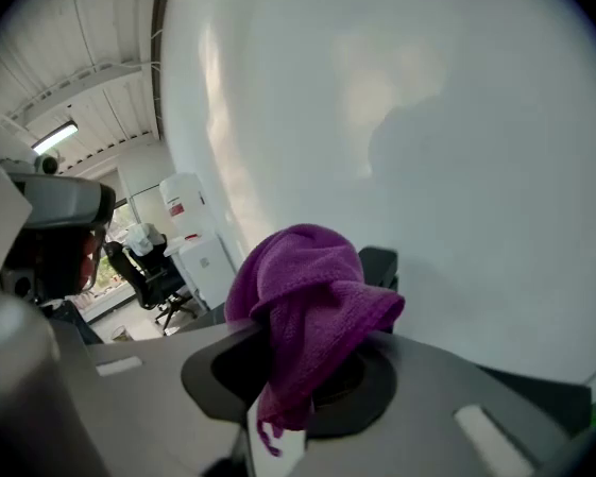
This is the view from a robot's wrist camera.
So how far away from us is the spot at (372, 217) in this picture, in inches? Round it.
~8 in

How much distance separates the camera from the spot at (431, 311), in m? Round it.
~0.18 m

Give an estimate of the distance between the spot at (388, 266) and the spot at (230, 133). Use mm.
~474 mm

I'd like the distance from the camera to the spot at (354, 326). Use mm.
~65 mm

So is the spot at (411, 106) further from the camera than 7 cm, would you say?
yep

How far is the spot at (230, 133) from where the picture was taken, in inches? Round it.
~15 in

